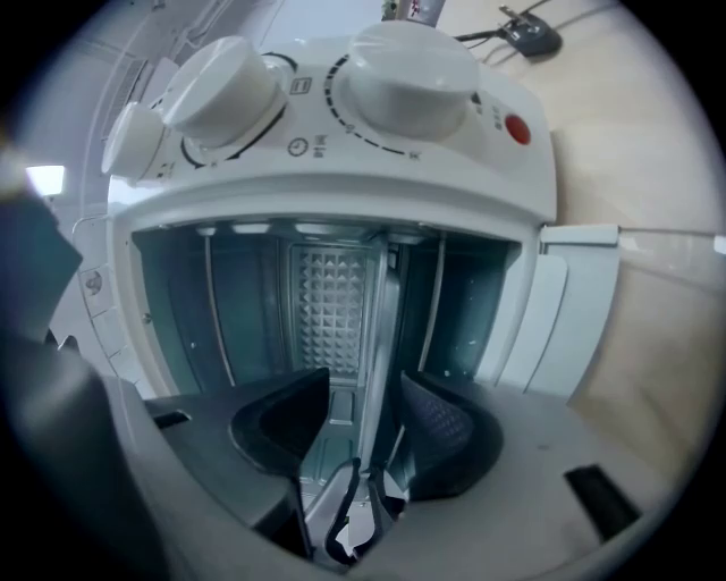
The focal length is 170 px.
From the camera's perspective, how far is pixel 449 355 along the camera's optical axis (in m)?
0.121

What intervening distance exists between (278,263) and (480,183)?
0.297 meters

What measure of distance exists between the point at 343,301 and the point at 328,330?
0.226 ft

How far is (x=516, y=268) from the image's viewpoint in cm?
6.1

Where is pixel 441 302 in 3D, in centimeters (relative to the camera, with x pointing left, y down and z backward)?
(-6.0, 1.4, -12.3)

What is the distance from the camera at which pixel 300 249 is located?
29.0 centimetres

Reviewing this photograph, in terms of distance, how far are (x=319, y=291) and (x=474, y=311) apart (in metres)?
0.260

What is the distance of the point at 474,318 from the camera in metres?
0.094

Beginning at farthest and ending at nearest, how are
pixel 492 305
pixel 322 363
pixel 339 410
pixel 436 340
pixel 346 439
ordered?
pixel 322 363 > pixel 339 410 > pixel 346 439 > pixel 436 340 > pixel 492 305

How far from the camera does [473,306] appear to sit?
0.096m

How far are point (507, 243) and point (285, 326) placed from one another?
34.2 cm

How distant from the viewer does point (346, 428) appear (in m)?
0.246

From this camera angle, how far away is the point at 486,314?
83mm

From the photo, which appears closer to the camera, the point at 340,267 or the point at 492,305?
the point at 492,305

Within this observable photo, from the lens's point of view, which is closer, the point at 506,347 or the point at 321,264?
the point at 506,347

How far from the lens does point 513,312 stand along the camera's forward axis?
2.48 inches

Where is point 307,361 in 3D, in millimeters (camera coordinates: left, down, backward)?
(120, 167, -342)
